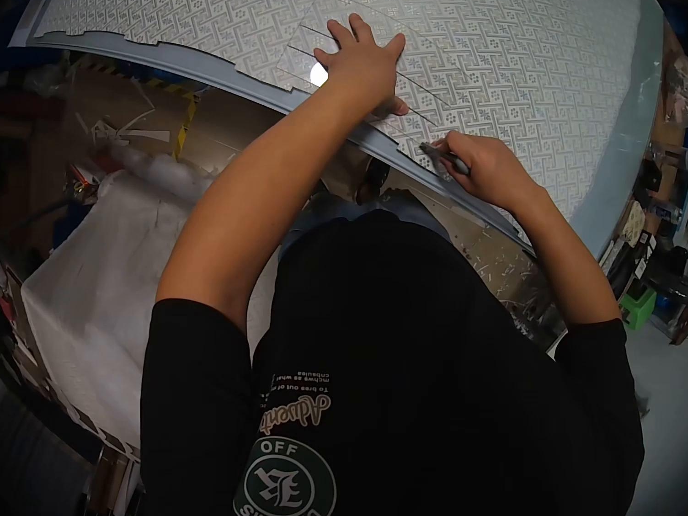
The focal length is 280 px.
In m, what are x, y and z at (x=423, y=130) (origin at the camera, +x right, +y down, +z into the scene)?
(0.117, -0.192, 0.380)

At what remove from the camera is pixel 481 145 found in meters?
0.284

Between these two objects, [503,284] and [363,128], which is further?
[503,284]

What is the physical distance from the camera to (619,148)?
0.461 m

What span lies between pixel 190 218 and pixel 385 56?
27.8 centimetres

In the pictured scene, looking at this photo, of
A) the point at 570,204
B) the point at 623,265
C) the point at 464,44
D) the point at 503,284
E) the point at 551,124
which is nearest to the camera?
the point at 464,44

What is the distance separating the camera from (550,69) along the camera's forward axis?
1.056 feet

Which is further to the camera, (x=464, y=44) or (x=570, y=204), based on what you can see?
(x=570, y=204)

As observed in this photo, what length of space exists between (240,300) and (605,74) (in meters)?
0.793

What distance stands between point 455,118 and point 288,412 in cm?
43.3

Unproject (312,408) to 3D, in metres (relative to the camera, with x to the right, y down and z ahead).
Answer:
(-0.022, 0.099, 0.165)

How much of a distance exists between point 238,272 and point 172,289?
0.182 feet

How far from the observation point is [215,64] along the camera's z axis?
1.062ft

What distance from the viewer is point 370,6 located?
294 millimetres

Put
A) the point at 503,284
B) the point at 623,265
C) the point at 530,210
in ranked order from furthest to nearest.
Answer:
the point at 503,284 → the point at 623,265 → the point at 530,210

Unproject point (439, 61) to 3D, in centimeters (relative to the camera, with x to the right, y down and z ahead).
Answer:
(14.1, -30.1, 33.4)

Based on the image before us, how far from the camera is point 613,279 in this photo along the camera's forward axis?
524mm

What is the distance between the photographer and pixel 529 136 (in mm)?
380

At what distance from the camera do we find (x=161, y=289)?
0.188 m

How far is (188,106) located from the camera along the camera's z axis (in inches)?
45.19

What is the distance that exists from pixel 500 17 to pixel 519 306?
6.020 feet

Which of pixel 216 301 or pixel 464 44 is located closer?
pixel 216 301

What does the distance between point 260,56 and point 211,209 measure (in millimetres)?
293
